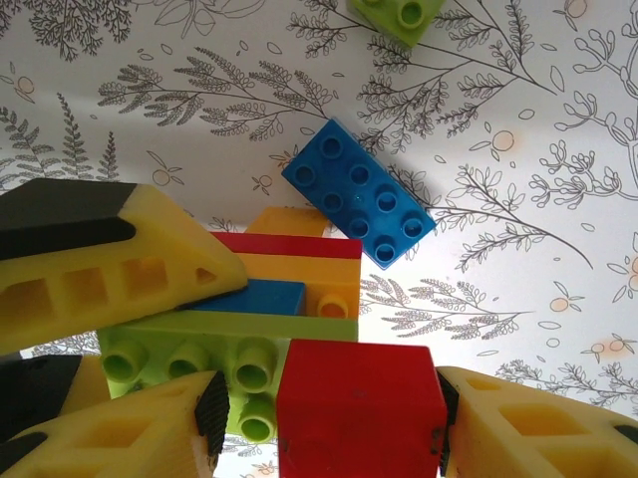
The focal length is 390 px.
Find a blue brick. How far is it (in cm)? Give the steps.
Position in the image: (333, 171)
Opposite edges: (307, 145), (409, 247)
Size in the image = sqrt((409 - 307)^2 + (247 - 145)^2) = 144 px
True size: about 6.2 cm
Distance = focal length * true size / size in the image = 390 * 6.2 / 144 = 16.8 cm
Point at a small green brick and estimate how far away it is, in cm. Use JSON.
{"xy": [402, 19], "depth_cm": 13.7}
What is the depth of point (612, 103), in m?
0.161
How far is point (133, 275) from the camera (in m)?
0.093
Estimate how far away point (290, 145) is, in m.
0.179
